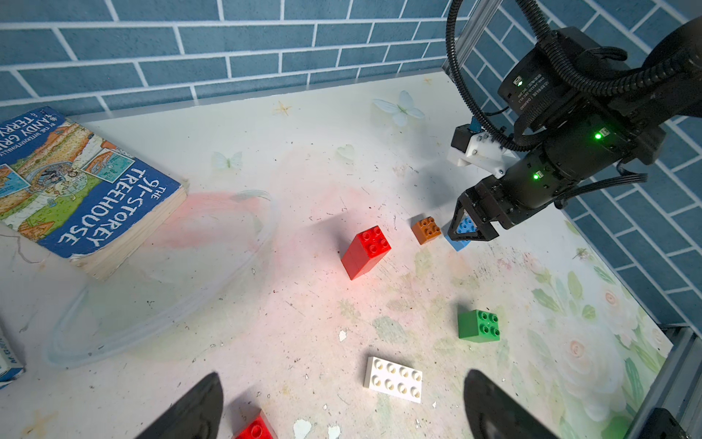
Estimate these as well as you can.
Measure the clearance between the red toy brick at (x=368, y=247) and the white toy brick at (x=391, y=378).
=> 3.5 inches.
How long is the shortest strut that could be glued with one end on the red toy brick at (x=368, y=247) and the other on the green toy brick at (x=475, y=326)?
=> 5.7 inches.
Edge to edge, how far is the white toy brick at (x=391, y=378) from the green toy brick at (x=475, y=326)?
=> 3.3 inches.
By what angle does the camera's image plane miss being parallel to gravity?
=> 57°.
